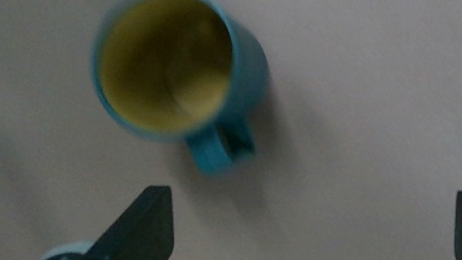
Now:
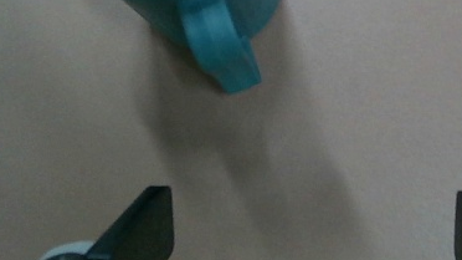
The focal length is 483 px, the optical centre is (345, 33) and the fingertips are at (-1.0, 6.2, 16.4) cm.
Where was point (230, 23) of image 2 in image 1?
[221, 148]
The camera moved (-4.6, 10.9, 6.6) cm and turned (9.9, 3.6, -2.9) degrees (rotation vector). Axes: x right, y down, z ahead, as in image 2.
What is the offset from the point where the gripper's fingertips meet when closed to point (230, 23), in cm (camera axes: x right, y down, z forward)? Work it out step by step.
In image 1: (221, 148)
Lens distortion: small
Without the rotation = (221, 148) rotated by (-9.9, -3.6, 2.9) degrees = (171, 236)
Shift in y = 236 - 23 = 213 px
Pixels from centre = 236 - 33 = 203 px
Depth = (focal length * move down - pixels from centre * move ahead) / shift = (483 * 10.9 - 203 * 6.6) / 213 = (5264.7 - 1339.8) / 213 = 3924.9 / 213 = 18.4 cm
Right of the camera = (x - centre x) * depth / focal length = (230 - 345) * 18.4 / 483 = -4.4 cm
Down from the camera = (y - centre y) * depth / focal length = (23 - 33) * 18.4 / 483 = -0.4 cm
From the fingertips = (right, down, depth) - fingertips = (-4.4, -0.4, 18.4) - (-1.0, 6.2, 16.4) = (-3.4, -6.6, 2.0) cm
Between the fingers? no
